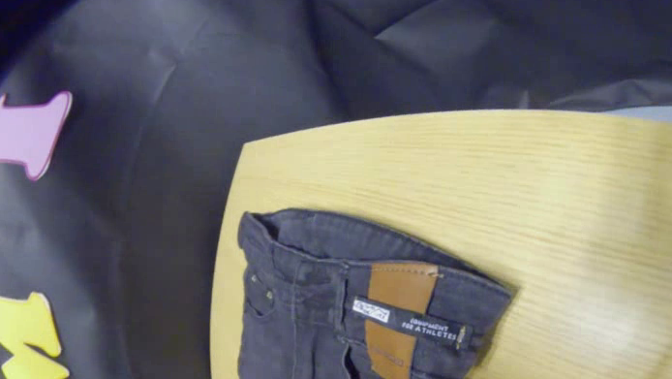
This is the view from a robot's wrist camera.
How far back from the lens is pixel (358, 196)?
about 219 mm
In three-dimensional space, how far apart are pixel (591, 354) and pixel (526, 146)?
about 110 mm
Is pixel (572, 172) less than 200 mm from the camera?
yes
